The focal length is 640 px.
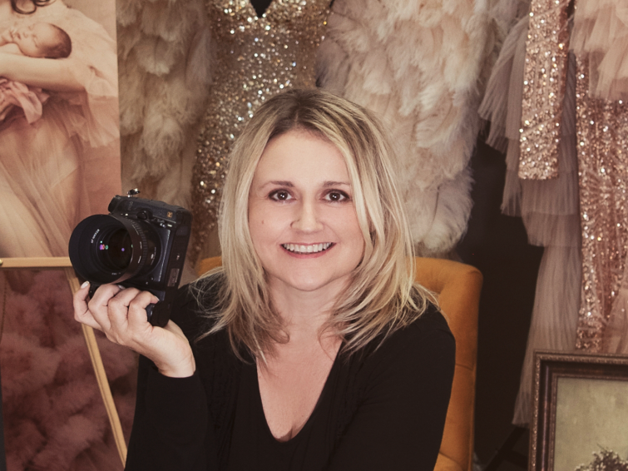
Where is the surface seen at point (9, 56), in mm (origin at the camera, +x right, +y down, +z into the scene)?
(-661, -389, 1383)

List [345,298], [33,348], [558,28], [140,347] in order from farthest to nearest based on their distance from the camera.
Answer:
1. [33,348]
2. [558,28]
3. [345,298]
4. [140,347]

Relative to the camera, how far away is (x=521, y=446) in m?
1.83

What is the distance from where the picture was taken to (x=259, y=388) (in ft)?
3.53

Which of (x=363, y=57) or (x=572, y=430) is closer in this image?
(x=572, y=430)

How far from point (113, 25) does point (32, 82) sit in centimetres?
23

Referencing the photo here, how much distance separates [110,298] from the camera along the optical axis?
0.89 metres

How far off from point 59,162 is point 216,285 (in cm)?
49

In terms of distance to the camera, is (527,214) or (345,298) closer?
(345,298)

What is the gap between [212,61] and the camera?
1.82m

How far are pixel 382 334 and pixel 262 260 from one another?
0.24 m

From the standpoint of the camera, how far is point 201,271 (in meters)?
1.73

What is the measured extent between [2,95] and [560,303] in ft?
4.41

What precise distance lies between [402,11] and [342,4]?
23 cm

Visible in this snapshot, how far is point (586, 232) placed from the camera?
1420 mm

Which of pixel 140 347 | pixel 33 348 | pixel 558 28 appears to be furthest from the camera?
pixel 33 348

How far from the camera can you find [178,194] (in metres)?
1.80

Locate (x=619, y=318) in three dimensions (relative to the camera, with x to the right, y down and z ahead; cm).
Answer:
(65, 18, 139)

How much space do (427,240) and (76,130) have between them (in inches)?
36.2

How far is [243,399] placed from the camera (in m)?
1.06

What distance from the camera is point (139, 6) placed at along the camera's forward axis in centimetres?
168

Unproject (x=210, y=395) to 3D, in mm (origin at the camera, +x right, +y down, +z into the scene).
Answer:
(-175, 269, 1077)

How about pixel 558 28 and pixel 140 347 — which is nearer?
pixel 140 347
